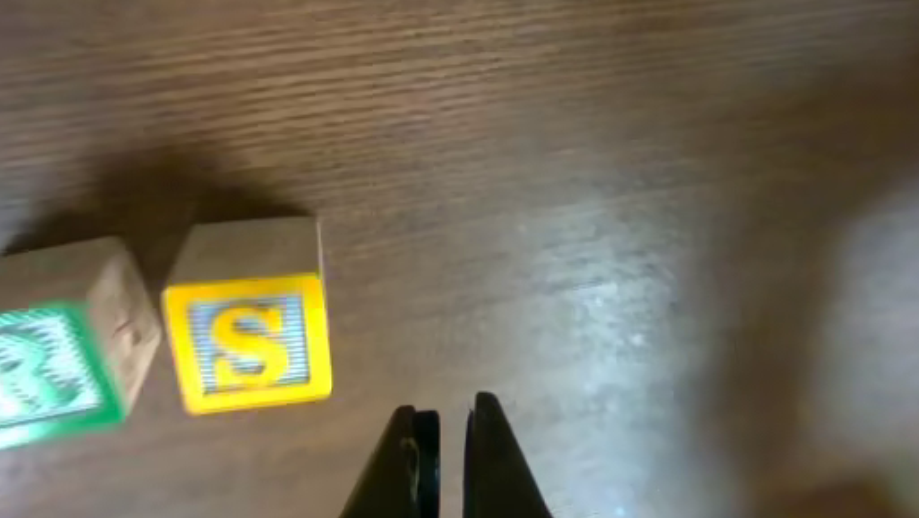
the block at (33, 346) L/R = left
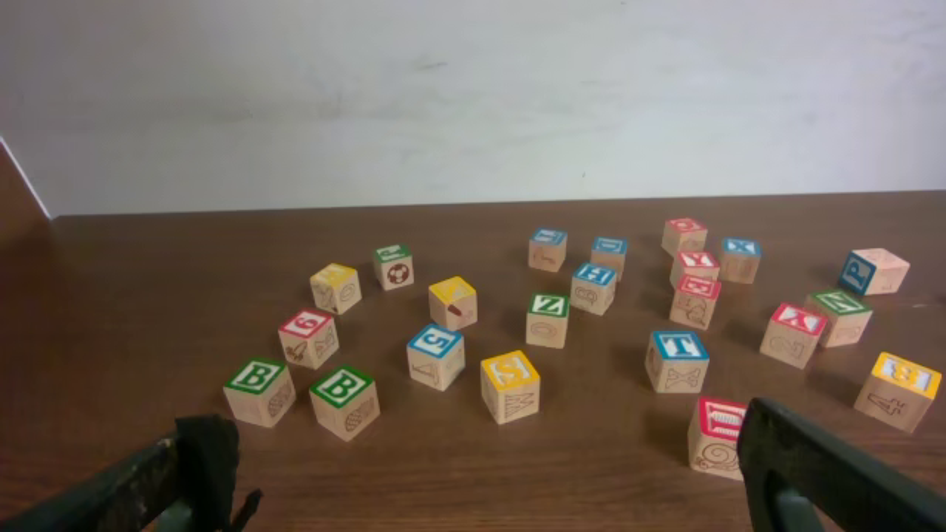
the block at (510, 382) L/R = right
